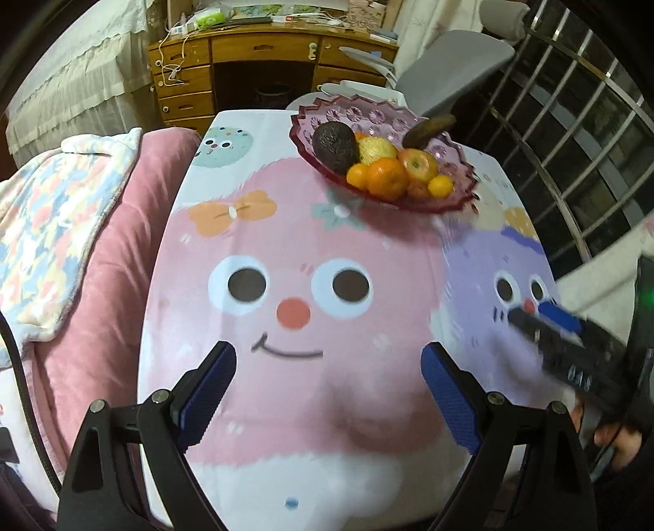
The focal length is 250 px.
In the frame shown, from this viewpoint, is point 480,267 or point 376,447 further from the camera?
point 480,267

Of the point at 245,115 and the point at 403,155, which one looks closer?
the point at 403,155

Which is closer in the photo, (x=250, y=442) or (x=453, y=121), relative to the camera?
(x=250, y=442)

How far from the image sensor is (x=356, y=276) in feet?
0.931

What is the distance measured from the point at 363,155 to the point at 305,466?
35.8 cm

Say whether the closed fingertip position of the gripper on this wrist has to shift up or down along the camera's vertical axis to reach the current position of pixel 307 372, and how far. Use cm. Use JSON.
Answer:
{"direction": "down", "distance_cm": 5.8}

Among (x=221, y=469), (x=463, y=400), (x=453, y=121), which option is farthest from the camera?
(x=453, y=121)

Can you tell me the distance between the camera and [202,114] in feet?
3.333

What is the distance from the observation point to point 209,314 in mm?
240

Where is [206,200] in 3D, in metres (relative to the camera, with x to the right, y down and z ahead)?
(-0.159, -0.102, 0.298)

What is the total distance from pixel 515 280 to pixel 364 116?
1.241ft

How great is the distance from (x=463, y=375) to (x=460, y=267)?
27.4 cm

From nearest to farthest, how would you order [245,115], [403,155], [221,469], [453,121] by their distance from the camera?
[221,469] < [453,121] < [403,155] < [245,115]

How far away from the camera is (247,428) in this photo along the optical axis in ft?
0.654

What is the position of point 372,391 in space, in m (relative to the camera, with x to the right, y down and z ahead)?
(0.046, 0.115, 0.233)

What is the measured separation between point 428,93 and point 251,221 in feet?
2.185

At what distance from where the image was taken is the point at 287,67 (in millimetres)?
1113

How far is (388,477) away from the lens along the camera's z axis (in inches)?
7.62

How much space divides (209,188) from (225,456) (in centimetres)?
32.6

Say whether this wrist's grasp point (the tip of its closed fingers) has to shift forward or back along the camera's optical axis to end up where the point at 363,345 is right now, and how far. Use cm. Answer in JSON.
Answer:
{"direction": "forward", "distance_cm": 12.1}

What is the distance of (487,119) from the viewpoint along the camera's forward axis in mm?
642

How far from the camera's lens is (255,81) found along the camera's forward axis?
1206 mm

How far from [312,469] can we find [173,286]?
0.242 meters

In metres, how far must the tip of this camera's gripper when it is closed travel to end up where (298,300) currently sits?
0.134

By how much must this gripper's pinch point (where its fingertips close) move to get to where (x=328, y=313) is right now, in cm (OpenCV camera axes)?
(0.3, 0.3, 13.1)

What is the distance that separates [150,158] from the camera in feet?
1.543

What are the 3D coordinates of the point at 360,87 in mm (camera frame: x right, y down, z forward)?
(135, -749, 781)
